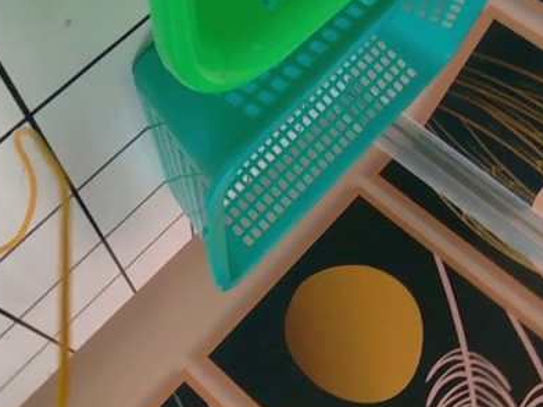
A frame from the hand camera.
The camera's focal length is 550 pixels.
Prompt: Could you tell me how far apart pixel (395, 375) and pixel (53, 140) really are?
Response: 21 in

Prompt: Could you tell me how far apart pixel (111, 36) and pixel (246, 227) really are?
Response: 10 in

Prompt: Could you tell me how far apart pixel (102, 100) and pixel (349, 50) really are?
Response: 6 in

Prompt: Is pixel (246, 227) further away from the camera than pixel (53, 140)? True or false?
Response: true

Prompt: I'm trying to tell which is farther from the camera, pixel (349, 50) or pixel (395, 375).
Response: pixel (395, 375)

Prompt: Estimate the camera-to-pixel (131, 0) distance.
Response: 12 in

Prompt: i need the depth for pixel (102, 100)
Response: 13 in

